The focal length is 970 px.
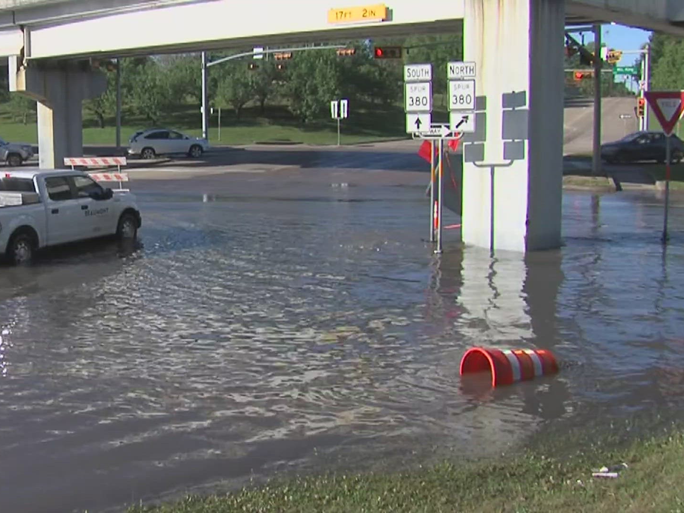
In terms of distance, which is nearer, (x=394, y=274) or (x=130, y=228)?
(x=394, y=274)

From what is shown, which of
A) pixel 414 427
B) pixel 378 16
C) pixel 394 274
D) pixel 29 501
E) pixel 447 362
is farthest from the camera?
pixel 378 16

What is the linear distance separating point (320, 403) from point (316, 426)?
0.66 meters

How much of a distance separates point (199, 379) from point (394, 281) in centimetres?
586

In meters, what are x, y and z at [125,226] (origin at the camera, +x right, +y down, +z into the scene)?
(-4.20, -0.58, 18.70)

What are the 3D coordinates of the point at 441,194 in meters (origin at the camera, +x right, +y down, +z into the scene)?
(1.83, -1.15, 17.95)

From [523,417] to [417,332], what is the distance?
3.28 m

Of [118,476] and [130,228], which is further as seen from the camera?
[130,228]

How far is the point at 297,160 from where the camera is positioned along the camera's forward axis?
164 feet

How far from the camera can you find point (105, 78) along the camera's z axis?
44.0 meters

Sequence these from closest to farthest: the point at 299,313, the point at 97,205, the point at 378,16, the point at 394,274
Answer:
1. the point at 299,313
2. the point at 394,274
3. the point at 97,205
4. the point at 378,16

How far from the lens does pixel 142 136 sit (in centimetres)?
5327

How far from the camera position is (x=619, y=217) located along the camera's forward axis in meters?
23.7

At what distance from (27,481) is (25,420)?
4.76ft

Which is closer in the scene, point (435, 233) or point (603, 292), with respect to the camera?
point (603, 292)

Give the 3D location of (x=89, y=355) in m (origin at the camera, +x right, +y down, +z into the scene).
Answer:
(-2.59, 1.01, 9.87)

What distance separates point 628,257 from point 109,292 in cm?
887

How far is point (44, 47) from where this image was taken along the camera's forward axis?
3927 centimetres

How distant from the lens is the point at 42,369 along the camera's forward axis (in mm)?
9284

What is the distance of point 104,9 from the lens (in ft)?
119

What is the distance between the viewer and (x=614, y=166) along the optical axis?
45.6m

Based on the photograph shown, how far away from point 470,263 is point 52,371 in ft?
27.9

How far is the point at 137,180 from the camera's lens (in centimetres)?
3765
